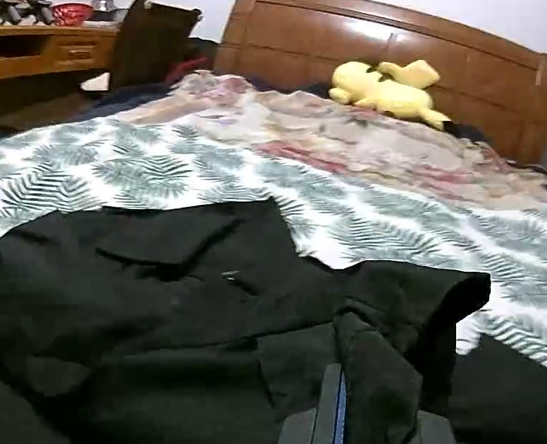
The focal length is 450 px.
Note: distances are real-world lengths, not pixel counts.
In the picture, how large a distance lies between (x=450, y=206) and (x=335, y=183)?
8.20 inches

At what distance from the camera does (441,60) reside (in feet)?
5.482

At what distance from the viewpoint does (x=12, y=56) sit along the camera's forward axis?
1.375 meters

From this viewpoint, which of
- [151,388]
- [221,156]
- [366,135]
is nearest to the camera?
[151,388]

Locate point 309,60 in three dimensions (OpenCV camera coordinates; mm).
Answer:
(127, -660, 1829)

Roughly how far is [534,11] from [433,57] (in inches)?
20.10

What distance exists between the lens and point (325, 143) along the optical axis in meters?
1.206

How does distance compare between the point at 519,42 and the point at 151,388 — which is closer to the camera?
the point at 151,388

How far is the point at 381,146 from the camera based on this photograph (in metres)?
1.285

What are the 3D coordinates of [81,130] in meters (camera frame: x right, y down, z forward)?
(-0.392, -0.185, 0.873)

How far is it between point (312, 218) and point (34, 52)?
1.394 m

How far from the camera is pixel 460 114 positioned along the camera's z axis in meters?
1.671

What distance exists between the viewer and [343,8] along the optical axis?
5.855 ft

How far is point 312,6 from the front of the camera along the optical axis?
1827 mm

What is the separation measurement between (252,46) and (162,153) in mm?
1280

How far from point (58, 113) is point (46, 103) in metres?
0.177

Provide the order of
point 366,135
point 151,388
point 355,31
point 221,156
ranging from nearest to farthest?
1. point 151,388
2. point 221,156
3. point 366,135
4. point 355,31

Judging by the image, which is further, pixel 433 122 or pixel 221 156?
pixel 433 122

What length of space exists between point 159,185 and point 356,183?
0.368 metres

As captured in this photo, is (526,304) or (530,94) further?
(530,94)

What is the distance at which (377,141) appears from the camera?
1.302 meters

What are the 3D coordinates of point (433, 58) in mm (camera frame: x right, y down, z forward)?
(601, -655, 1678)

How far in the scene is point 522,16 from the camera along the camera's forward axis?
160.1 centimetres
